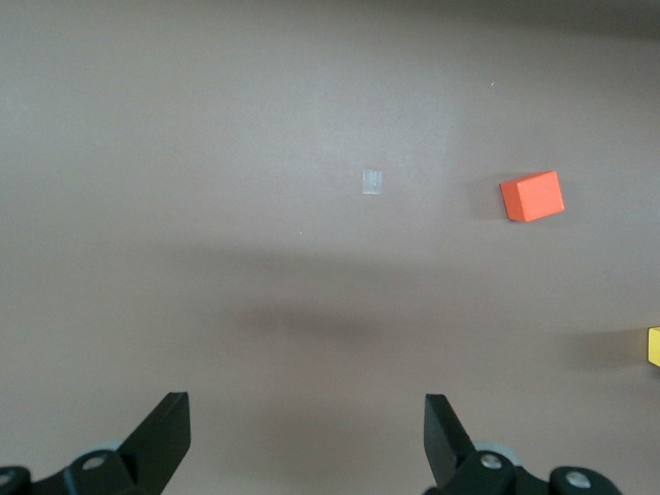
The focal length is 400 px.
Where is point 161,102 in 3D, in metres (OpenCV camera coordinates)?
(-0.216, -0.187, 0.498)

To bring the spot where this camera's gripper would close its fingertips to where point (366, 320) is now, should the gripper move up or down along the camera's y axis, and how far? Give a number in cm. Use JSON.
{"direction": "down", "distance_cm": 3.0}

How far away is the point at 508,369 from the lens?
553 mm

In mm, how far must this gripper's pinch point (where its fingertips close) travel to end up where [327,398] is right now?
416

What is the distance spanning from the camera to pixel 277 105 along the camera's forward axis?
0.500 metres

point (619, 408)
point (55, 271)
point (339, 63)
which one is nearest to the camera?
point (339, 63)

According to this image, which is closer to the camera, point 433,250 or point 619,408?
point 433,250

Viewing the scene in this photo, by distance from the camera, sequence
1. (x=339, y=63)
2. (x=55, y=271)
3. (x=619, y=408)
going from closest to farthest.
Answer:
(x=339, y=63), (x=55, y=271), (x=619, y=408)

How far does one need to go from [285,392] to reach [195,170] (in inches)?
12.65

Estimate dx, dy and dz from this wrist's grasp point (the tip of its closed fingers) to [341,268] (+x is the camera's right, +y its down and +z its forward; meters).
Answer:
(0.022, -0.040, 0.366)

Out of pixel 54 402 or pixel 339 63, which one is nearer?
pixel 339 63

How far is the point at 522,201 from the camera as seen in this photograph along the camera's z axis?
0.474m

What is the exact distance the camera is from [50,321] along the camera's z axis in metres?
0.536

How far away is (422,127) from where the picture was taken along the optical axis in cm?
50.6

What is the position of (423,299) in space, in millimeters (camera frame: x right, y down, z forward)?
(121, 64, 538)

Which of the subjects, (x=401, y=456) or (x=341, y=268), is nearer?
(x=341, y=268)

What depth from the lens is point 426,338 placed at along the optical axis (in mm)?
545

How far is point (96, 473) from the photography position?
0.324ft

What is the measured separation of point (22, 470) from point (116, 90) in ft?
1.675

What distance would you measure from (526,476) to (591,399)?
1.883ft

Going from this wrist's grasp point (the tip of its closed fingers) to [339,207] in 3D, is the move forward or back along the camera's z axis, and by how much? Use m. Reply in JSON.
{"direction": "forward", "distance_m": 0.355}

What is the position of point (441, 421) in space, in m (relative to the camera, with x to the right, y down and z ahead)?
(0.035, 0.054, 0.128)

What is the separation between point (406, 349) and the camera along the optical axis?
0.547 meters

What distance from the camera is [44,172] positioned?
20.02 inches

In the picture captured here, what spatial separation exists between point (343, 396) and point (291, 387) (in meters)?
0.074

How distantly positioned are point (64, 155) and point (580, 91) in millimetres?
661

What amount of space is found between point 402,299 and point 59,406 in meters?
0.499
